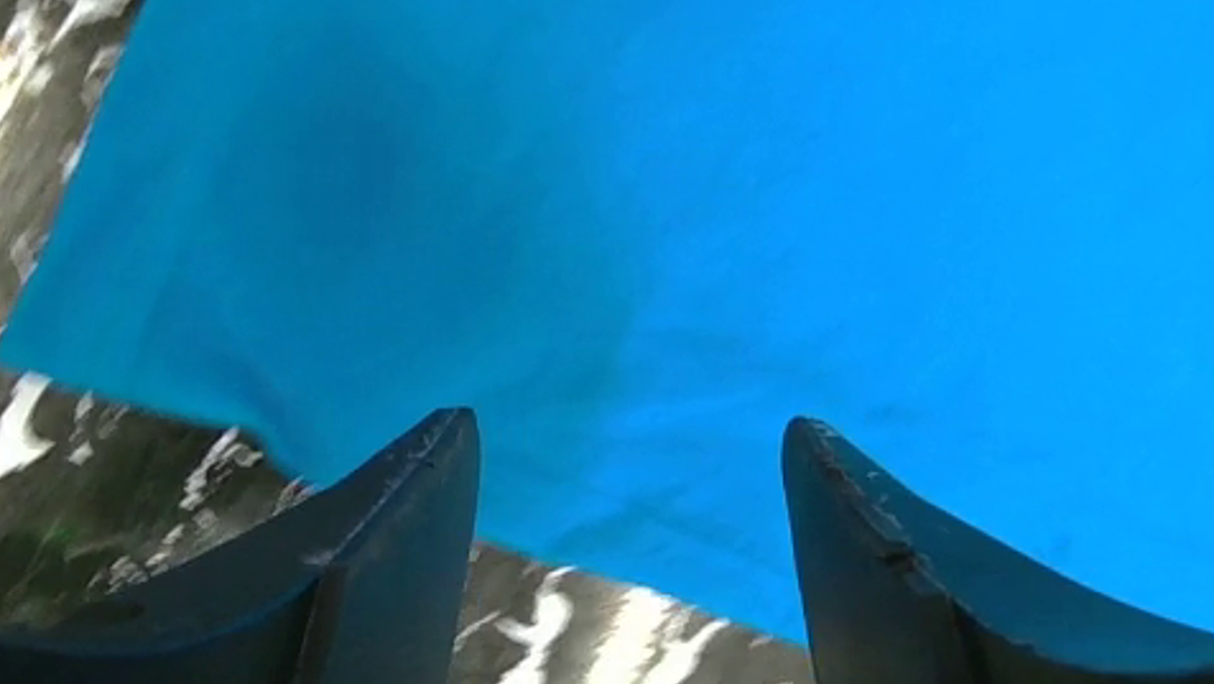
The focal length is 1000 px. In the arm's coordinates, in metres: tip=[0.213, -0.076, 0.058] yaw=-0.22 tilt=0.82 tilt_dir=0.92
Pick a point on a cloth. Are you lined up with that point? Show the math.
Cloth: at (654, 77)
Spot straight below the gripper: (530, 382)
Gap right in the image ≈ 0.025 m
Gap up in the image ≈ 0.059 m
Image right, in the arm's axes = (cos(yaw), sin(yaw)) = (cos(-0.22), sin(-0.22)) = (0.976, -0.218)
Image up, in the arm's axes = (-sin(yaw), cos(yaw)) = (0.218, 0.976)
Move = gap right * image right + gap up * image up = 0.025 * (0.976, -0.218) + 0.059 * (0.218, 0.976) = (0.037, 0.052) m
Target = tip + move = (0.213, -0.076) + (0.037, 0.052) = (0.250, -0.024) m
Length of the move = sqrt(0.037^2 + 0.052^2) = 0.064 m
Lined up (within 0.02 m)? 0.064 >= 0.02, so no
